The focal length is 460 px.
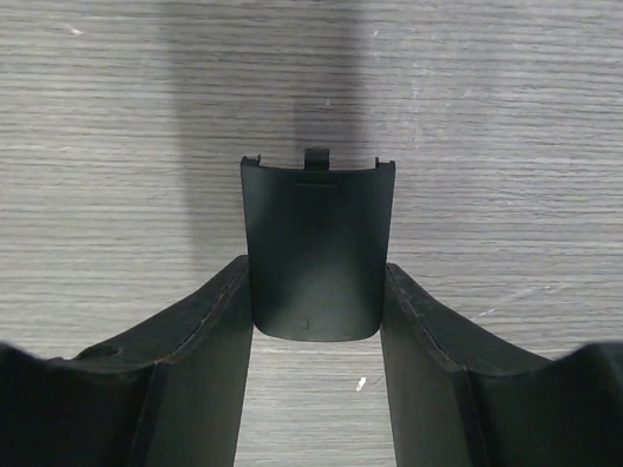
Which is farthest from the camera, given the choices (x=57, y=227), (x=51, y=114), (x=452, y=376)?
(x=57, y=227)

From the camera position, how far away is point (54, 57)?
12.5cm

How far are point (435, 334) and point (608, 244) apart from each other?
4.50 inches

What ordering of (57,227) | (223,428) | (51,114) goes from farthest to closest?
(57,227) > (51,114) > (223,428)

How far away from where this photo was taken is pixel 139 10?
119 millimetres

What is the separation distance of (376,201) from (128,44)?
0.261ft

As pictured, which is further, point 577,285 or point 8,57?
point 577,285

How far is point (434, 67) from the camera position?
12.9 cm

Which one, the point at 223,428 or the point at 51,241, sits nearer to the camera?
the point at 223,428

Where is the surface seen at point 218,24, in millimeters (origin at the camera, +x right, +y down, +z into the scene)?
(-25, -56, 122)

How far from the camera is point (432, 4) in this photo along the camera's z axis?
0.392 ft

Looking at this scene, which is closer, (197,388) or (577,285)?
(197,388)

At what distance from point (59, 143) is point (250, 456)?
165 millimetres

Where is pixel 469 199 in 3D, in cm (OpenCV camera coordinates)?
(5.2, -1.1, 15.2)

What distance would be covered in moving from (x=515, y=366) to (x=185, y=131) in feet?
0.358

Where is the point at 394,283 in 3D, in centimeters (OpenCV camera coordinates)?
(2.2, 1.3, 12.1)

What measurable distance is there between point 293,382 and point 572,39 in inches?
6.30

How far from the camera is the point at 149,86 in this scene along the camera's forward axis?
130mm

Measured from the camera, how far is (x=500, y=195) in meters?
0.151

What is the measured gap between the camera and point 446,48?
0.126m

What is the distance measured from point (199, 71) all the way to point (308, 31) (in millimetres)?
32

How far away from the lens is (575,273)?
6.68 inches

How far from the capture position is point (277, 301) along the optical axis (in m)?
0.131
